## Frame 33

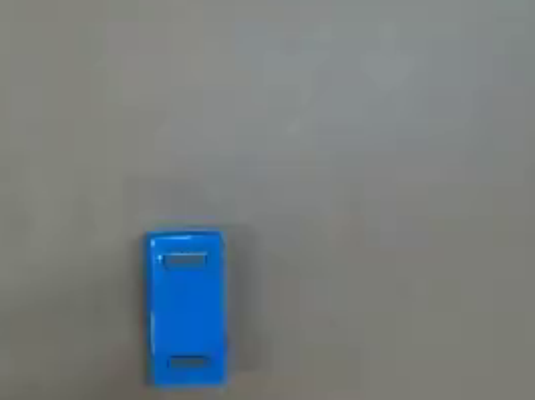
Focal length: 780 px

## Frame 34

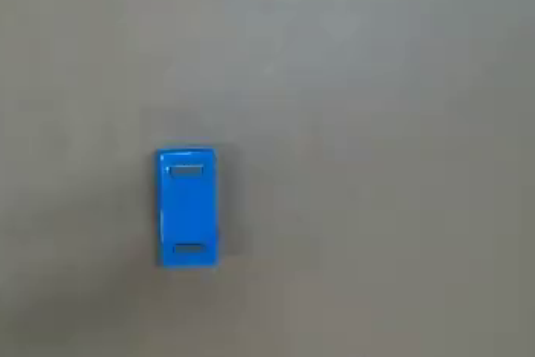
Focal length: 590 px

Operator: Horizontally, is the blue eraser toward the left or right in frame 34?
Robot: left
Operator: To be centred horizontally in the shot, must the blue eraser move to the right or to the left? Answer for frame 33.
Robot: right
